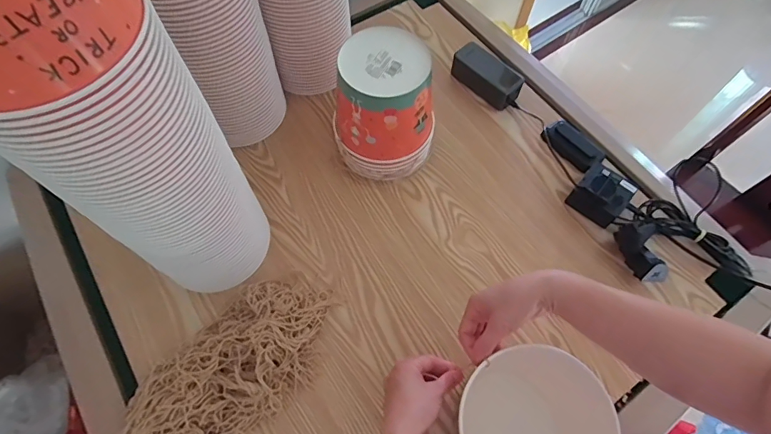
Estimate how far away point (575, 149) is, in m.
0.734
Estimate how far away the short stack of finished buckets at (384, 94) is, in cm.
67.2
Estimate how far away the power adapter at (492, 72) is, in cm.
79.9
